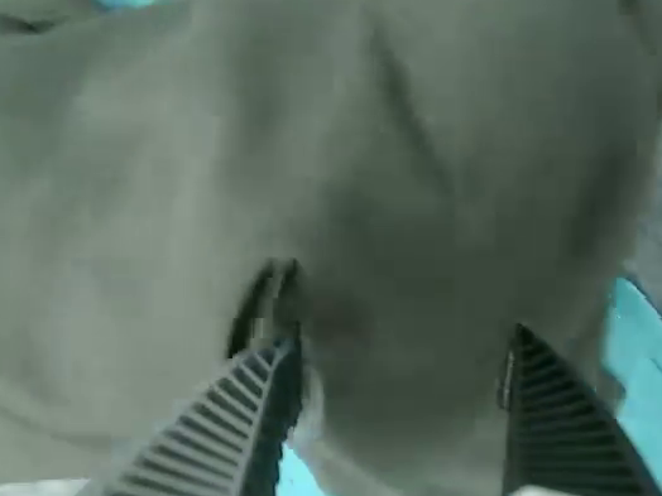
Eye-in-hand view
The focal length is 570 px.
[INFO] point (x=431, y=131) depth value: 0.147 meters
[INFO] point (x=262, y=388) depth value: 0.102 meters
[INFO] depth reading for point (x=505, y=95): 0.149 meters
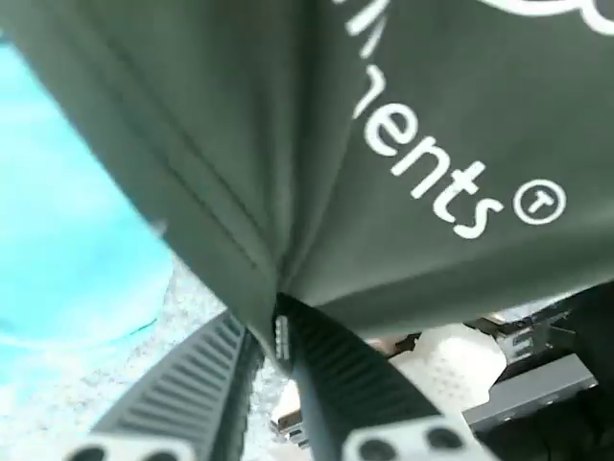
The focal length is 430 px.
[INFO] point (x=66, y=281) depth value: 0.134 meters
[INFO] point (x=88, y=183) depth value: 0.123 meters
[INFO] depth reading for point (x=85, y=175): 0.121 meters
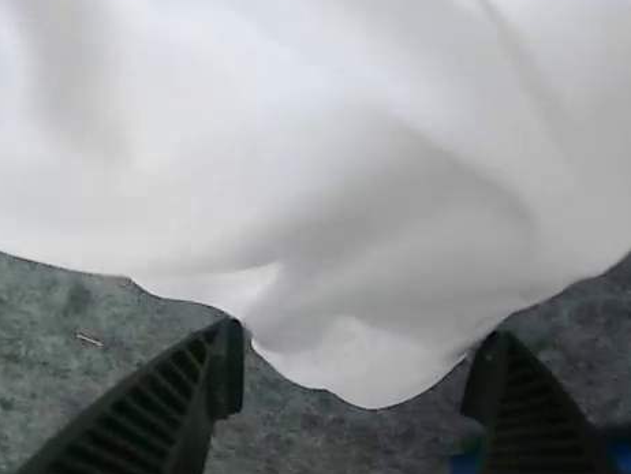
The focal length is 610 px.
[INFO] point (x=626, y=152) depth value: 0.121 meters
[INFO] point (x=97, y=77) depth value: 0.129 meters
[INFO] depth reading for point (x=586, y=101): 0.118 meters
